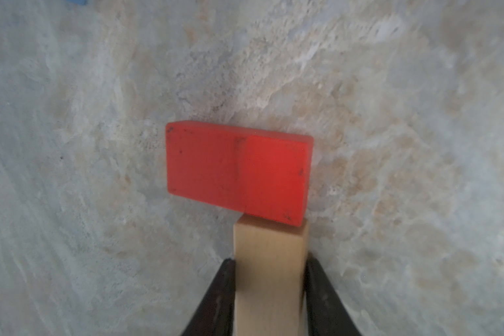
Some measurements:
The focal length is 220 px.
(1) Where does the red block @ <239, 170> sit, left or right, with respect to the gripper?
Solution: left
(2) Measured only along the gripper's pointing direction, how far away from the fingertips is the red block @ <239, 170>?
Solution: 0.3 in
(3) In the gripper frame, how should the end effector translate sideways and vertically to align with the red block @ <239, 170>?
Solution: 0.5 in to the left / 1.6 in up
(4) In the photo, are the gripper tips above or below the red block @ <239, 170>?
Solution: below
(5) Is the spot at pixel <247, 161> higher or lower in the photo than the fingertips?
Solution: higher
